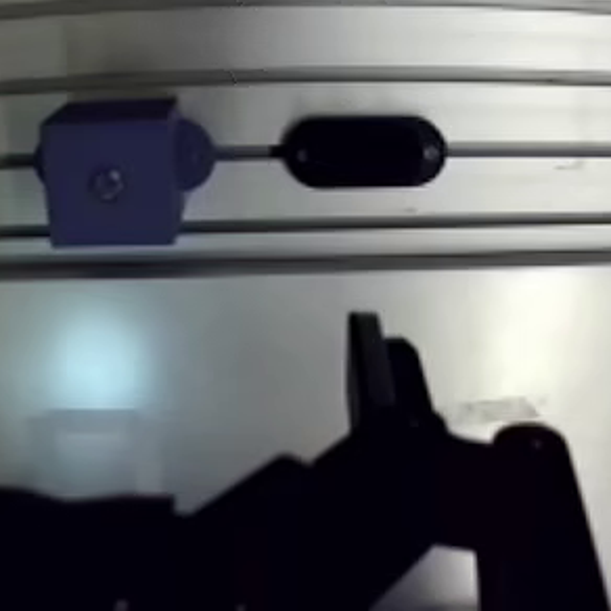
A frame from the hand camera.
is the black oblong fixture over 2 centimeters wide yes
Quick question, how long is the black oblong fixture in centimeters? Tell me briefly. Estimated 10.9 centimeters.
need distance the black oblong fixture at pixel (x=342, y=151) to the small metal bolt at pixel (x=107, y=180)
Answer in centimeters. Tell me briefly. Around 15.1 centimeters.
